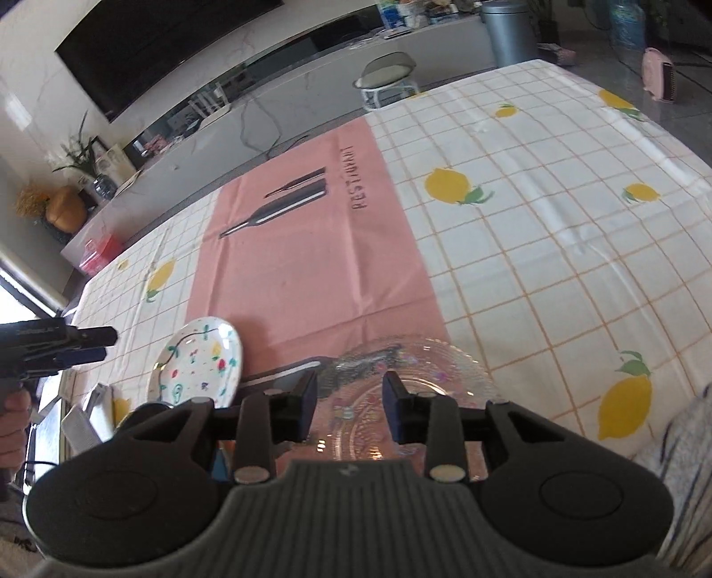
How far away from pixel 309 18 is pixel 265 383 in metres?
1.842

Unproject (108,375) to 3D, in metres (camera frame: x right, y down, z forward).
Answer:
(-0.371, 0.115, 0.402)

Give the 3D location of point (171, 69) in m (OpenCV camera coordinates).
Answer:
(-0.962, -1.234, 1.272)

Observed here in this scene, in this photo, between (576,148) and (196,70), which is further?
(196,70)

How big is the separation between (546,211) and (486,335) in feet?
0.467

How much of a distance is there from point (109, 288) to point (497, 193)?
71.3 centimetres

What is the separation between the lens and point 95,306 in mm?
562

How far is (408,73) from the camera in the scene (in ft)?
3.854

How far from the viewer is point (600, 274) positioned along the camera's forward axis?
0.703ft

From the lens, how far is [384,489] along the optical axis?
0.176 ft

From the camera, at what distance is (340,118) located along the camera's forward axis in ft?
4.926

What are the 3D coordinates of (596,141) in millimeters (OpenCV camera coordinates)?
(297, -192, 289)

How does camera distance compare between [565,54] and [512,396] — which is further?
[565,54]

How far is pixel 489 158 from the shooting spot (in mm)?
338

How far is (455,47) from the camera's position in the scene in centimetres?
124.4

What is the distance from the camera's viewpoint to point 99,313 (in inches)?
21.02

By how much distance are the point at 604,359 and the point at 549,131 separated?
11.86 inches

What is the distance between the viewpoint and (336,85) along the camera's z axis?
1.392m

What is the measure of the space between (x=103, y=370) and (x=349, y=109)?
1.576 meters

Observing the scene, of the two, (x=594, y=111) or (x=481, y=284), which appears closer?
(x=481, y=284)

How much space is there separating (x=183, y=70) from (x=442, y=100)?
66.81 inches

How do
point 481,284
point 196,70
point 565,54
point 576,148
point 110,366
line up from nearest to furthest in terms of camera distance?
point 481,284
point 576,148
point 110,366
point 565,54
point 196,70

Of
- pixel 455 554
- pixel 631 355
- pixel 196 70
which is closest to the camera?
pixel 455 554
